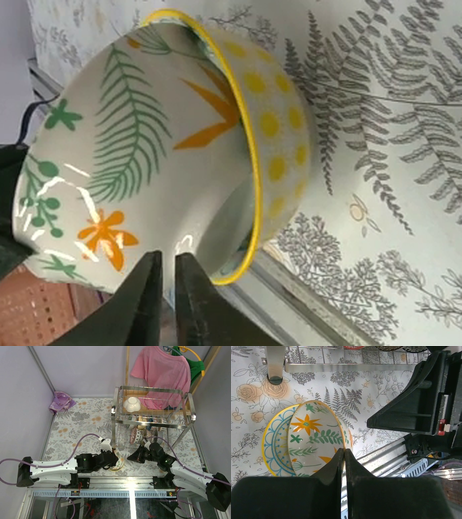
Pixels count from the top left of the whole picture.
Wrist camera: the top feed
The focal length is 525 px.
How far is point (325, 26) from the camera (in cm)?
21.0
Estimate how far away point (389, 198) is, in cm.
20.3
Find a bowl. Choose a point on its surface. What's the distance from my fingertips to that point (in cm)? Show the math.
Where the fingertips would meet: pixel (169, 259), depth ≈ 14.9 cm
Bowl: pixel (140, 147), depth ≈ 17.4 cm
Ahead = object depth - fingertip depth = 17.4 - 14.9 = 2.5 cm
Right of the fingertips ≈ -1.0 cm
Down from the fingertips ≈ -3.4 cm
Distance = √(ahead² + right² + down²) = √(2.5² + (-1.0)² + (-3.4)²) = 4.3 cm
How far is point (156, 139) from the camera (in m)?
0.175
